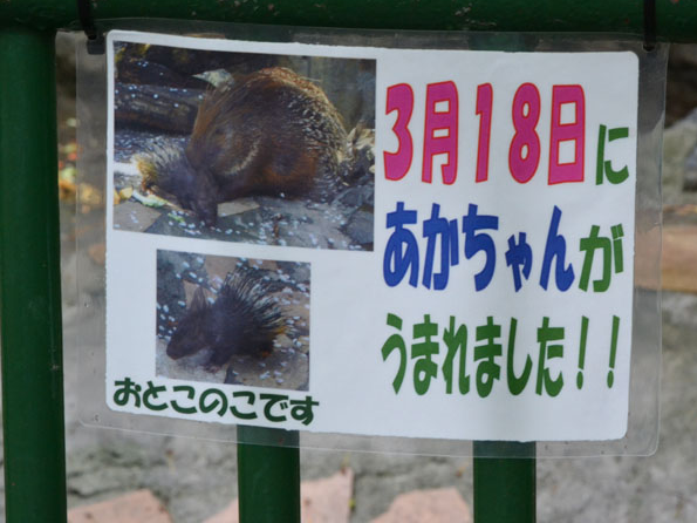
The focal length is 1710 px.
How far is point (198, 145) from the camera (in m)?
0.940
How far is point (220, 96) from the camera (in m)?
0.933
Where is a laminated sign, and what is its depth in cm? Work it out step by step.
Location: (373, 238)
Opposite edges: (110, 215), (630, 262)
Span in the image = √((630 - 110)² + (262 - 215)²) = 522 px
Real span ≈ 28.5 cm
Depth = focal length · real span / span in the image = 1710 · 28.5 / 522 = 93.4 cm
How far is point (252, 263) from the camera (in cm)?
94.0
